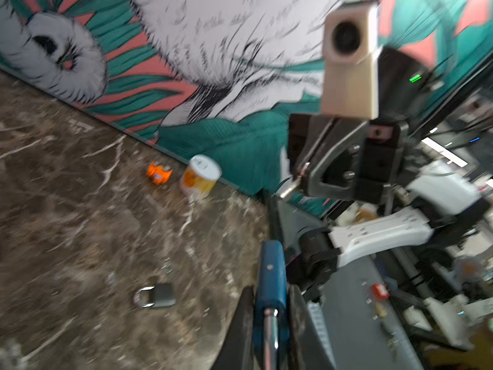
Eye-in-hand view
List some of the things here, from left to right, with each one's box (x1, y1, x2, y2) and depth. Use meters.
black padlock: [132, 283, 176, 308], 0.302 m
orange plastic toy: [146, 161, 172, 184], 0.432 m
white yellow container: [180, 155, 222, 199], 0.456 m
red object: [371, 284, 390, 299], 0.701 m

